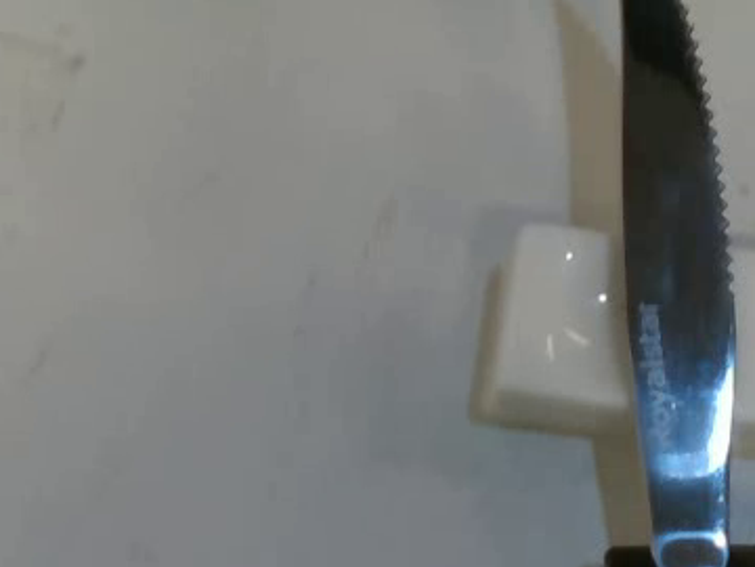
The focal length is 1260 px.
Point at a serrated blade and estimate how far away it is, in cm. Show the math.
Position in the image: (672, 299)
Edges: (625, 289), (730, 282)
Size in pixels = sqrt((730 - 625)^2 + (289 - 282)^2) = 105 px
Real size: about 1.5 cm
Distance = focal length * real size / size in pixels = 1260 * 1.5 / 105 = 18.0 cm
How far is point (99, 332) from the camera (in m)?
0.231
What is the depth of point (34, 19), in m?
0.250
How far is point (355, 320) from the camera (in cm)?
23.0
